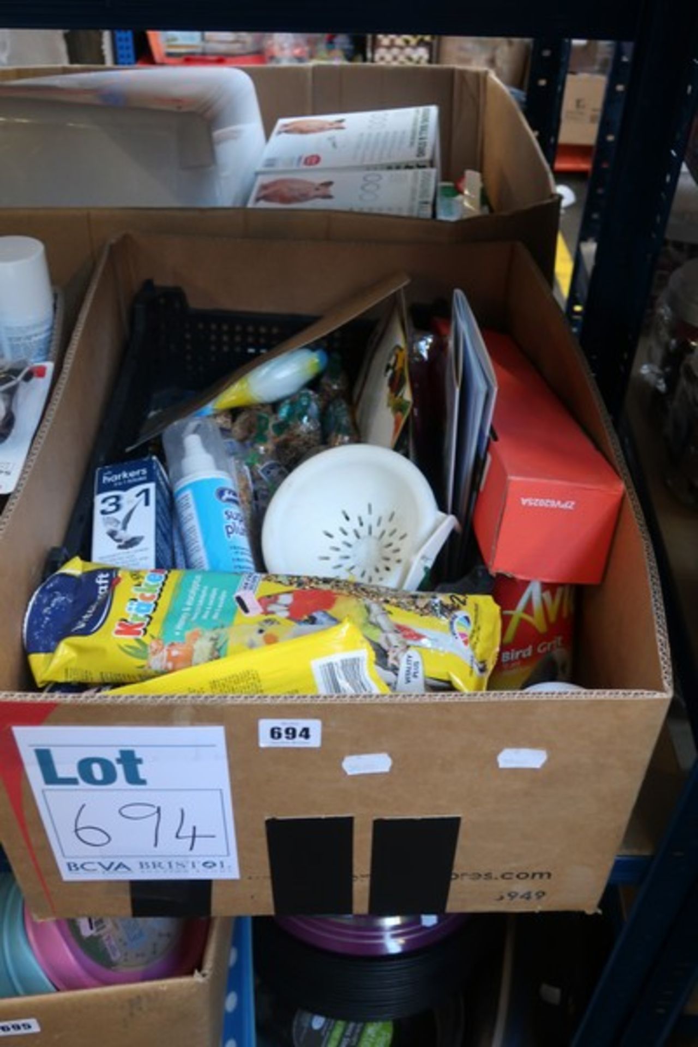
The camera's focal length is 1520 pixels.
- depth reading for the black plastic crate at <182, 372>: 1406 millimetres
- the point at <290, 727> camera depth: 933 millimetres
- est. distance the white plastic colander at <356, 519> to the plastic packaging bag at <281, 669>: 249 millimetres
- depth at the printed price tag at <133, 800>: 987 millimetres
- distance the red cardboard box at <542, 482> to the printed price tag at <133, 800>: 356 millimetres
